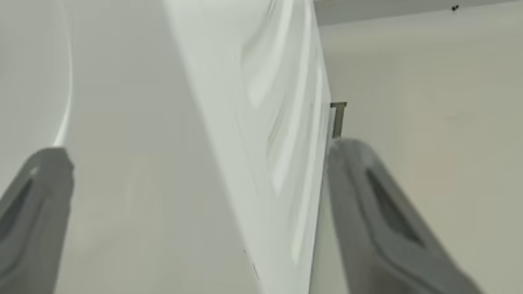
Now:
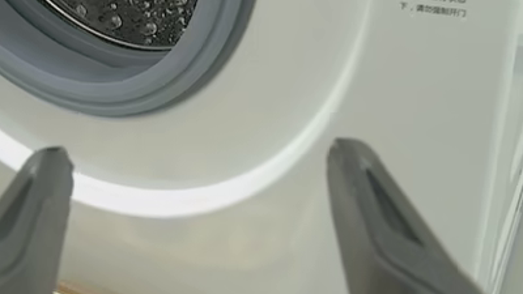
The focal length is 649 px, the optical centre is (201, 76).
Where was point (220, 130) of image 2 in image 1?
[7, 134]
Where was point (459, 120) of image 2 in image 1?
[156, 64]
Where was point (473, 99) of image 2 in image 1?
[158, 45]
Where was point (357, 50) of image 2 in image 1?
[66, 32]
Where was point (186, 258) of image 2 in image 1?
hidden
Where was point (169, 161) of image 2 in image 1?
out of view
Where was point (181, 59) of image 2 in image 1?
out of view
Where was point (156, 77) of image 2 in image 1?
out of view
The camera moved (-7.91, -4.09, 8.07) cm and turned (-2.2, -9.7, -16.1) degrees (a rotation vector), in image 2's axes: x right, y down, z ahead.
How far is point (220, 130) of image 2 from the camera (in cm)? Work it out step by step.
Same point in image 1: (7, 134)
Lens distortion: small
With the camera's turn undone = (7, 134) rotated by (2.2, 9.7, 16.1) degrees = (116, 69)
Shift in x = 116 - 220 = -104 px
Pixels from centre = 116 - 201 = -85 px
Depth = (focal length * move right - pixels from centre * move ahead) / shift = (649 * (-7.91) - (-85) * 8.07) / (-104) = (-5133.59 - (-685.95)) / (-104) = -4447.64 / (-104) = 42.8 cm
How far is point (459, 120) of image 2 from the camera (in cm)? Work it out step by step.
Same point in image 1: (156, 64)
Lens distortion: small
With the camera's turn undone = (156, 64) rotated by (2.2, 9.7, 16.1) degrees = (273, 43)
Shift in x = 273 - 459 = -186 px
Pixels from centre = 273 - 201 = 72 px
Depth = (focal length * move right - pixels from centre * move ahead) / shift = (649 * (-7.91) - 72 * 8.07) / (-186) = (-5133.59 - 581.04) / (-186) = -5714.63 / (-186) = 30.7 cm
